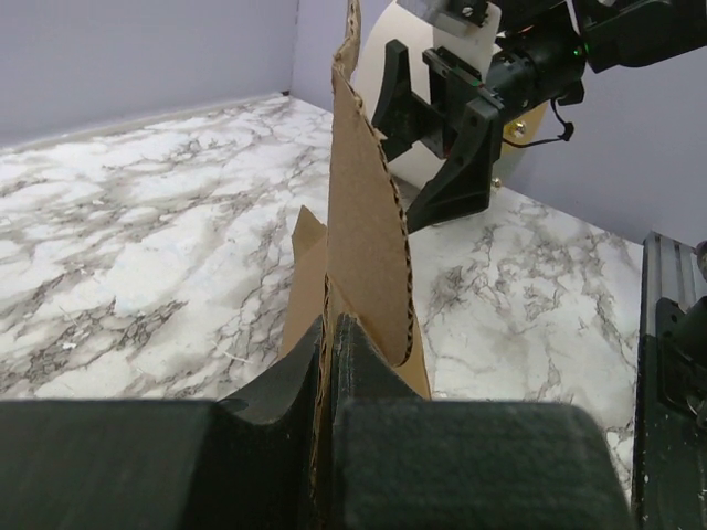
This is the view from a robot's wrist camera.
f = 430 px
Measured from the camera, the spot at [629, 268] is 604 mm away.
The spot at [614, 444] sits 354 mm from the camera.
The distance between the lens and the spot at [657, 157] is 657 mm.
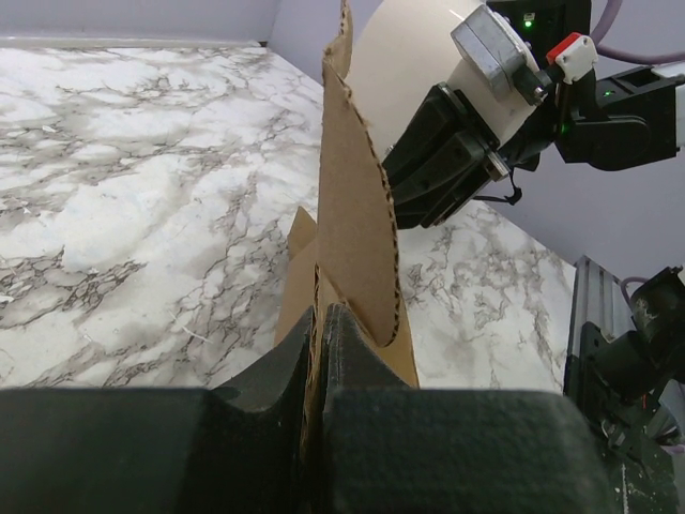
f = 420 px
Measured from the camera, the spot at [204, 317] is 324 mm away.
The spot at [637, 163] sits 318 mm from the camera.
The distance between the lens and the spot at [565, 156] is 331 mm.
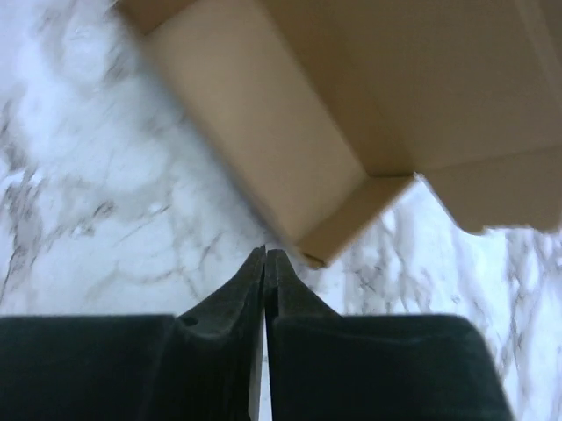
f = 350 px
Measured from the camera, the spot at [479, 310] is 320 mm away.
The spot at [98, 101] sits 214 mm from the camera.
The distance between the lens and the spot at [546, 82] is 146 mm.
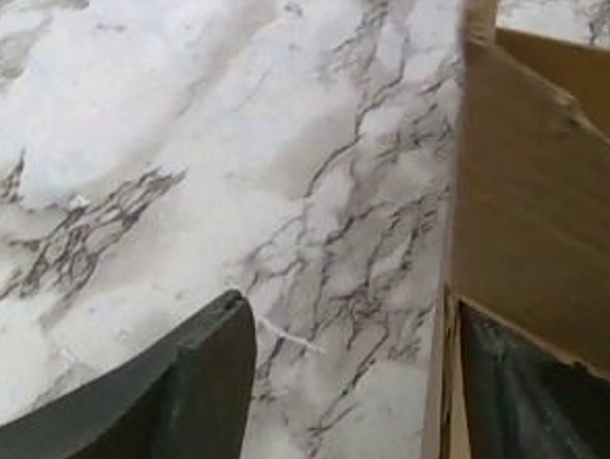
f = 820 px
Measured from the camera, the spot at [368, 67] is 345 mm away.
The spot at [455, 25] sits 365 mm from the camera.
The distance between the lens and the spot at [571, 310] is 123 mm.
